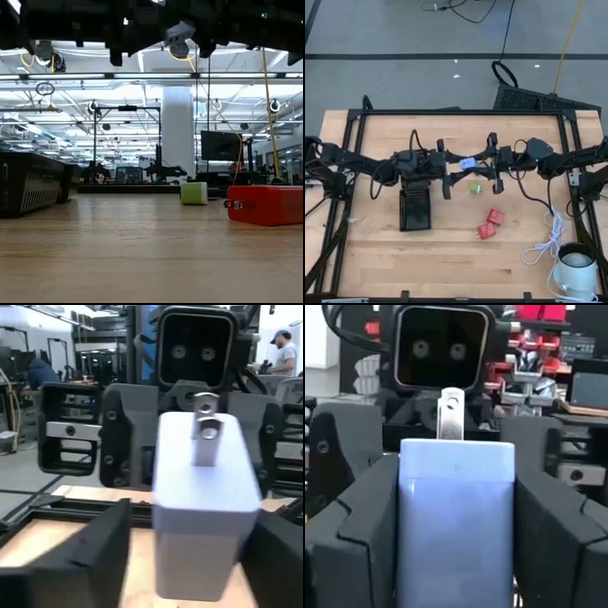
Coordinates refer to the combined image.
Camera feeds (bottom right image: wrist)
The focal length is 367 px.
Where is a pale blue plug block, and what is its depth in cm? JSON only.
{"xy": [456, 497], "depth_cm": 8.7}
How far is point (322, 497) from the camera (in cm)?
15.4
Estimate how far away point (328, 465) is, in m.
0.149
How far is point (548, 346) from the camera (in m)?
2.046
